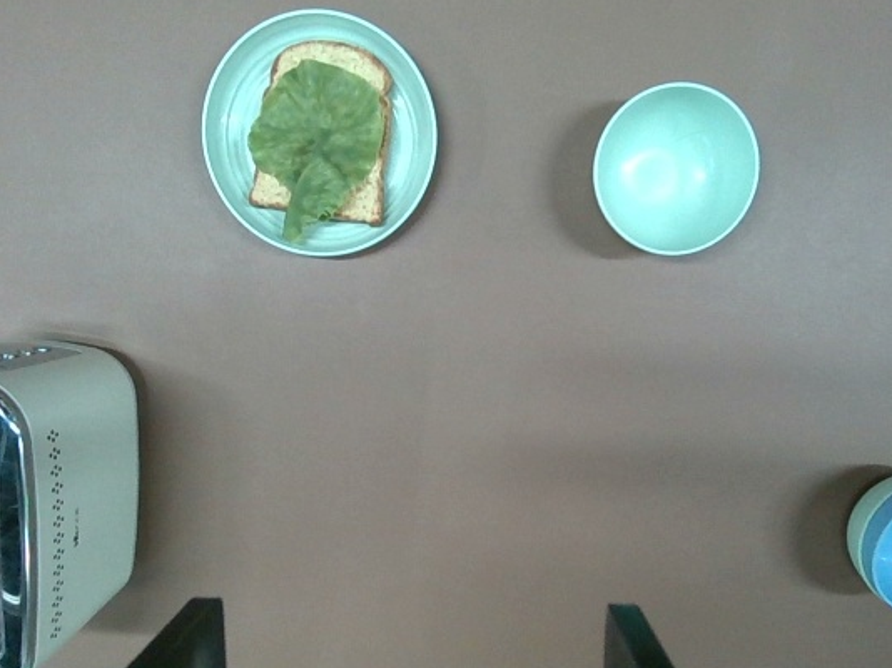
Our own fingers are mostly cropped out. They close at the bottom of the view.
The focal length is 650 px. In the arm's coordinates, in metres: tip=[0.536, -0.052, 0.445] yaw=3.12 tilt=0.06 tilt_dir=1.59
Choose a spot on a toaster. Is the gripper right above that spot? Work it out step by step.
Toaster: at (25, 425)
Going straight down, the gripper lands at: (444, 388)
Offset right in the picture ≈ -0.286 m
Offset up in the picture ≈ 0.005 m, after correcting for the viewing angle (in raw pixels, the point is below the landing spot)
Picture right, in the arm's axes = (cos(yaw), sin(yaw)) = (cos(3.12), sin(3.12)) = (-1.000, 0.022)
Picture up, in the arm's axes = (-sin(yaw), cos(yaw)) = (-0.022, -1.000)
Move = offset right × picture right + offset up × picture up = -0.286 × (-1.000, 0.022) + 0.005 × (-0.022, -1.000) = (0.286, -0.011) m
New position = tip + move = (0.536, -0.052) + (0.286, -0.011) = (0.822, -0.063) m
Distance to move = √(0.286² + (-0.011)²) = 0.286 m
Lined up (within 0.02 m)? 0.286 ≥ 0.02, so no
